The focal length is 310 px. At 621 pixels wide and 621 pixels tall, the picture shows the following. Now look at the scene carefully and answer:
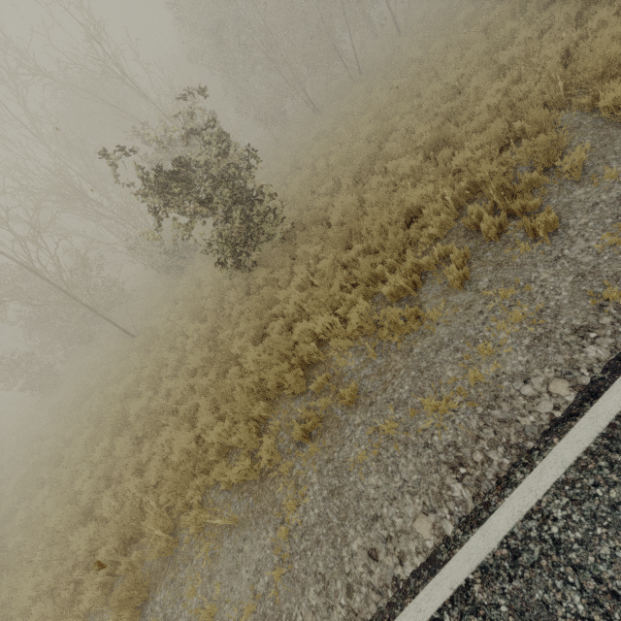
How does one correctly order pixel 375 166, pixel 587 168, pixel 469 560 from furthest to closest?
pixel 375 166 → pixel 587 168 → pixel 469 560

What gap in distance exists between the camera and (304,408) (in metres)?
5.05

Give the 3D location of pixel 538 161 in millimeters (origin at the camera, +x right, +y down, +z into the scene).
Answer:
(3767, -2466, 5141)

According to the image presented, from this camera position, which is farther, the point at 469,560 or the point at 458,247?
the point at 458,247

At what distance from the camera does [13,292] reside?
54.0 ft

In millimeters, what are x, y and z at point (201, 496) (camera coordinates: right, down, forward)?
(-1921, 3270, 5465)

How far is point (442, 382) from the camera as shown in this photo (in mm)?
4035

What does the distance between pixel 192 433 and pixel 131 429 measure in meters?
3.76

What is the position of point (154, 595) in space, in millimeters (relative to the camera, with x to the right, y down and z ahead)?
(-2424, 4432, 4832)

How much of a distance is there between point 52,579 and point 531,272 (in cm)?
1003

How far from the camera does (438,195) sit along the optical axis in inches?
244

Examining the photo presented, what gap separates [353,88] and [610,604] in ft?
72.9

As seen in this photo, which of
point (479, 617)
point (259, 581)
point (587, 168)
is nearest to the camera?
point (479, 617)

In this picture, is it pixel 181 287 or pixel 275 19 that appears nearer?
pixel 181 287

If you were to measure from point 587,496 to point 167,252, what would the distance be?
17572 millimetres

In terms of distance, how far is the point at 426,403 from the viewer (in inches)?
152

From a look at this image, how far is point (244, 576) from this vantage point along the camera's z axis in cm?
410

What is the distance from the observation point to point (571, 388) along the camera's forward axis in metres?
3.12

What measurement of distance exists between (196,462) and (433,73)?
14497 millimetres

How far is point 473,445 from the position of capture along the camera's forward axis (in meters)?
3.37

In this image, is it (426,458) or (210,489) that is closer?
(426,458)

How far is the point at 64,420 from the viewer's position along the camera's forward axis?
12883mm

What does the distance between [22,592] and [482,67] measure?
17055mm
